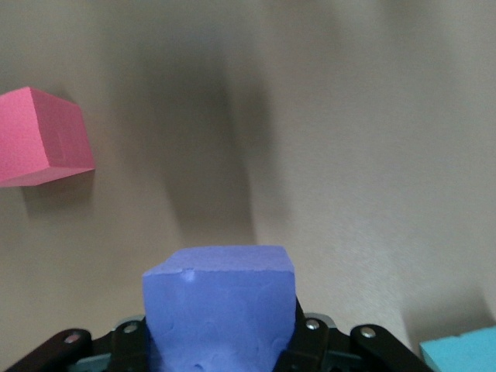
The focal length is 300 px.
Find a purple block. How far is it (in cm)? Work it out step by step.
Pixel: (221, 302)
Edge pixels: (145, 308), (294, 308)
Span in pixels = 294 − 145 = 149 px
Actual span ≈ 5.4 cm
Distance = focal length × actual span / span in pixels = 300 × 5.4 / 149 = 10.9 cm
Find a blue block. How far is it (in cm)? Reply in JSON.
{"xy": [469, 352], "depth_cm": 21.3}
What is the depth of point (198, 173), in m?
0.25
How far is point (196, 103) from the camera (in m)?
0.25
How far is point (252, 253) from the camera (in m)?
0.14
